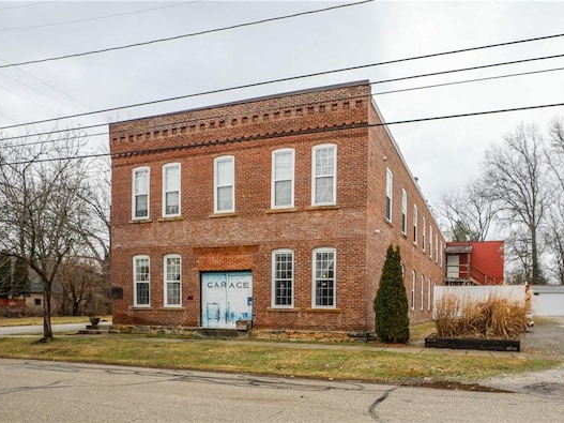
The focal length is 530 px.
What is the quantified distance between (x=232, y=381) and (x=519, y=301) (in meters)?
11.5

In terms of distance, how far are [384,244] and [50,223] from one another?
12.9m

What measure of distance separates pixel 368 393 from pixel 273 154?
11.6 metres

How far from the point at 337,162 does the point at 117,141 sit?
10.2 meters

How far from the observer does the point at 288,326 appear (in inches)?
728

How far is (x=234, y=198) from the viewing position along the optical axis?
20.0 metres

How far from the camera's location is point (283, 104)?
62.7 ft

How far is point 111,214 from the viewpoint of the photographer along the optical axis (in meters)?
23.0

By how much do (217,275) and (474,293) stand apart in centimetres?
958

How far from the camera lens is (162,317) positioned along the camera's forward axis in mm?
20988

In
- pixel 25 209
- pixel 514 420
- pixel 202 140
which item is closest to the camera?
pixel 514 420

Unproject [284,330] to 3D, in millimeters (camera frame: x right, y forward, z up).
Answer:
(75, 18439, -4170)

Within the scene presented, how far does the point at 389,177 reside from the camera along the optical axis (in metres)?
21.6

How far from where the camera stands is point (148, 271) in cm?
2168

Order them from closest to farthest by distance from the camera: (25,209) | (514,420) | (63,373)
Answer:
(514,420)
(63,373)
(25,209)

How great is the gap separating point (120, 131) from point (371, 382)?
1654cm

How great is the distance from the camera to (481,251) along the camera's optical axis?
45912 millimetres

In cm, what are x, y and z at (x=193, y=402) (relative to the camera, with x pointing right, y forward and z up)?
(-140, 824, -299)

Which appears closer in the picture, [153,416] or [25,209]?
[153,416]

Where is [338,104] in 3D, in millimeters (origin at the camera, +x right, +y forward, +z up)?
(1966, 18222, 3712)

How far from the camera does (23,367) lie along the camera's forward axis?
12833mm

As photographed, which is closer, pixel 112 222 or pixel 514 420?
pixel 514 420

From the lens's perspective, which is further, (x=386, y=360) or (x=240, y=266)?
(x=240, y=266)
